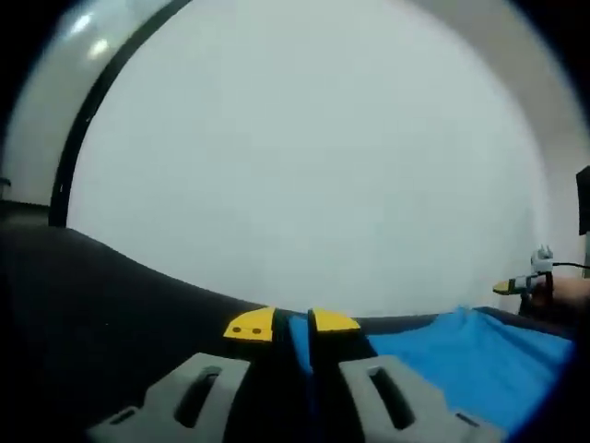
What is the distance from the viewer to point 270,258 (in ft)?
0.940

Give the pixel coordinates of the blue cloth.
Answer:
(479, 355)

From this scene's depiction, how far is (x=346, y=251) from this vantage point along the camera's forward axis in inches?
11.91

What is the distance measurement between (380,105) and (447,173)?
21.4cm

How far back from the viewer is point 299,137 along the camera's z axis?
0.294 m

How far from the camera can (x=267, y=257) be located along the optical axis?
11.26 inches

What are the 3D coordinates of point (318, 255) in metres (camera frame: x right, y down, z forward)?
(0.029, 0.051, 0.297)

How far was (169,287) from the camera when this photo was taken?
22.4 cm

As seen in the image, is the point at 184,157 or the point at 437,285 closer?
the point at 184,157

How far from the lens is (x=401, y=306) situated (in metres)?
0.319

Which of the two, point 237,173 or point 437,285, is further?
point 437,285

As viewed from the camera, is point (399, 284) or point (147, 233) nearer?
point (147, 233)

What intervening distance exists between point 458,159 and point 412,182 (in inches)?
7.90

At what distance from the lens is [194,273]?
0.269 m

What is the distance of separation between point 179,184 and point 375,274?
360mm

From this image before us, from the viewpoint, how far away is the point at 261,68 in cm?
28.6

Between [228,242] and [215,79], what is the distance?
0.305 meters

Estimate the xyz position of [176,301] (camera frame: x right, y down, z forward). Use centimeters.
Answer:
(-15.5, 10.0, 19.5)
